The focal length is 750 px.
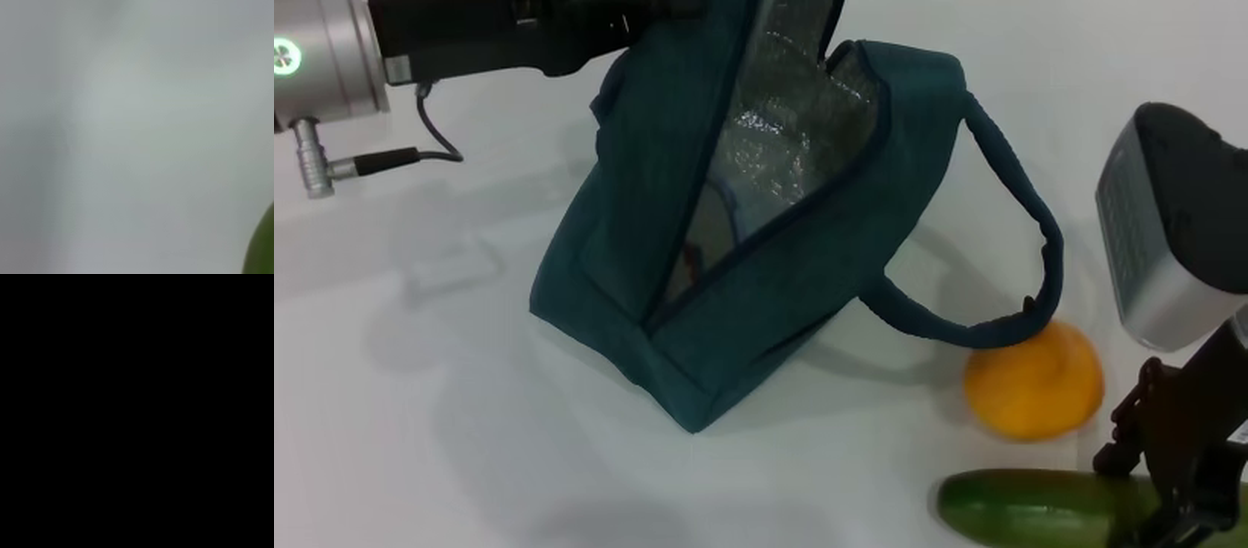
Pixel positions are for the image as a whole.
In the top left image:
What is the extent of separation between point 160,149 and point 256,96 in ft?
0.115

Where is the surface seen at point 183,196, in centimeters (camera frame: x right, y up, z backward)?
(1.5, -1.9, -23.7)

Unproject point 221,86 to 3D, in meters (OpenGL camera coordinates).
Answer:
(0.027, 0.017, -0.243)

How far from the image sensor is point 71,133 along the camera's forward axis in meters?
0.253

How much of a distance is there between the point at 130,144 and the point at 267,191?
4.7 centimetres

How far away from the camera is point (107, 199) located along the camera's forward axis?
0.244m

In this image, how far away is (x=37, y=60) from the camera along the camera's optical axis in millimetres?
262

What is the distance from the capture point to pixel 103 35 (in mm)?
258

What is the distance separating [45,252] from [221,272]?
58 millimetres

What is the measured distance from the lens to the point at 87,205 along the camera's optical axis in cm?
24.5

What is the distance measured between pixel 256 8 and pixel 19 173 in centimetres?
9.6

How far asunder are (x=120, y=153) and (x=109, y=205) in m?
0.018

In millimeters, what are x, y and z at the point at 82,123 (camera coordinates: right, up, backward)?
(-18, 5, -252)

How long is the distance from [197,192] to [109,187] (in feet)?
0.096

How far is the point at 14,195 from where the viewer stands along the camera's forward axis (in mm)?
252

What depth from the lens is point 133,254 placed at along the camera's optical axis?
237 millimetres

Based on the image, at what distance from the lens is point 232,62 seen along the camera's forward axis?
0.799 ft

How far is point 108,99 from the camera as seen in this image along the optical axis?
0.252m
